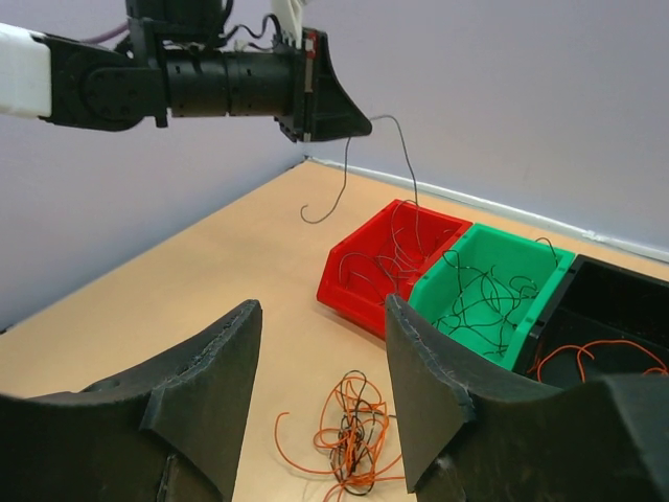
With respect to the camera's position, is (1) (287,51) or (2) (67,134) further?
(2) (67,134)

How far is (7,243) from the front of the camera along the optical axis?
23.59 inches

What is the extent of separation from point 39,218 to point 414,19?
0.65 metres

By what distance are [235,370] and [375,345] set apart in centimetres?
38.9

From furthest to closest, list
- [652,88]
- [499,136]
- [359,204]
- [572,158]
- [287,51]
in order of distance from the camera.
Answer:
[359,204] → [499,136] → [572,158] → [652,88] → [287,51]

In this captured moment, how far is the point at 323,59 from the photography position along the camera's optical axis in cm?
37.3

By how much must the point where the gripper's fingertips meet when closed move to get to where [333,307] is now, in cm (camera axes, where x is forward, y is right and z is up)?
(35.8, 0.2, -4.7)

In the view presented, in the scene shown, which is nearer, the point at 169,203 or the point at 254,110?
the point at 254,110

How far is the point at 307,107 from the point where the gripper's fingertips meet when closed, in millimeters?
281

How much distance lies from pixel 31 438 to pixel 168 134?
766 millimetres

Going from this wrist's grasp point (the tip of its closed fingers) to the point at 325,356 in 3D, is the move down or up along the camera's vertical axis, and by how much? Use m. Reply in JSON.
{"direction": "down", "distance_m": 0.099}

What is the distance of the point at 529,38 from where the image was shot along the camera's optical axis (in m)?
0.53

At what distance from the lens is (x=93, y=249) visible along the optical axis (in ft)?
2.27

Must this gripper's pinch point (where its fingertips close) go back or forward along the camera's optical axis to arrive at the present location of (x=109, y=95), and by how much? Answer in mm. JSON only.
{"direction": "forward", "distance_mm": 148}

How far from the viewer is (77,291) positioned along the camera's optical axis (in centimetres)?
64.5

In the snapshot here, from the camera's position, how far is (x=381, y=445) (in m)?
0.38

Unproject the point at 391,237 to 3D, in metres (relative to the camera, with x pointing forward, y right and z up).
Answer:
(0.583, 0.077, 0.022)

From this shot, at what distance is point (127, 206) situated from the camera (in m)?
0.71

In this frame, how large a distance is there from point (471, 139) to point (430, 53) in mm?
149

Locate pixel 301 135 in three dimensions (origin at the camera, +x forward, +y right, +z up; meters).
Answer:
(0.386, -0.033, 0.111)

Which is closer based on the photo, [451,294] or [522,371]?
[522,371]

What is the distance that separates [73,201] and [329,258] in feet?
1.44

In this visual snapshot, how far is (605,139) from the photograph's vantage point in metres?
0.54

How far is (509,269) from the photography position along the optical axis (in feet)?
1.66

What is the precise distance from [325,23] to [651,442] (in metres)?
0.83

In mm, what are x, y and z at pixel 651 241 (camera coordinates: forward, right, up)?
(562, 434, 17)

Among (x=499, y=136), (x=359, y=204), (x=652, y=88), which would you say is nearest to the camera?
(x=652, y=88)
